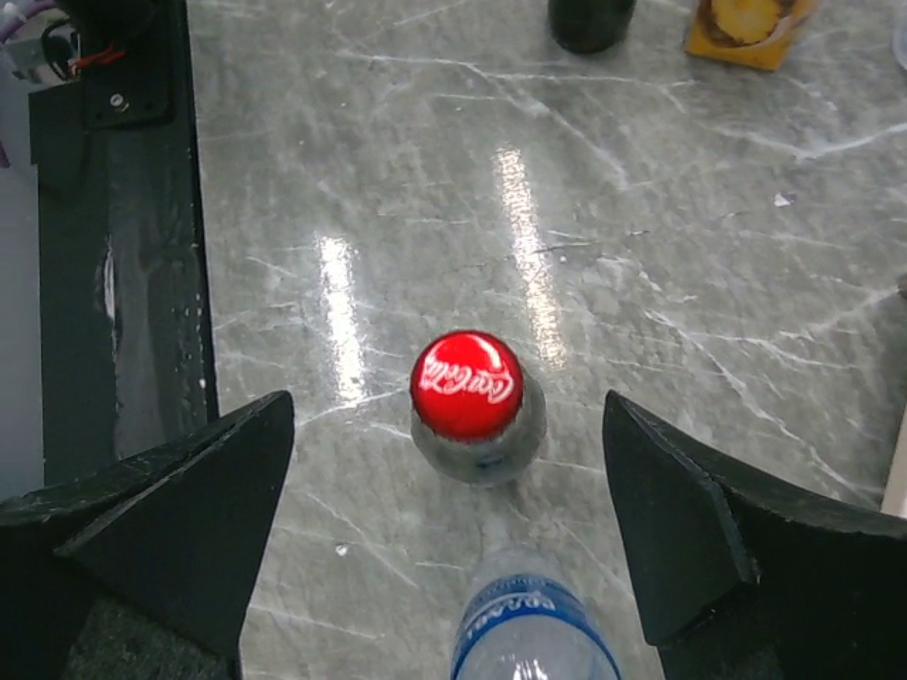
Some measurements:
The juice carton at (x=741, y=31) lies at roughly 38.0 centimeters from the camera.
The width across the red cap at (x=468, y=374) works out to 2.6 centimeters.
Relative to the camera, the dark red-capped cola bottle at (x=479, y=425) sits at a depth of 12.9 centimeters.
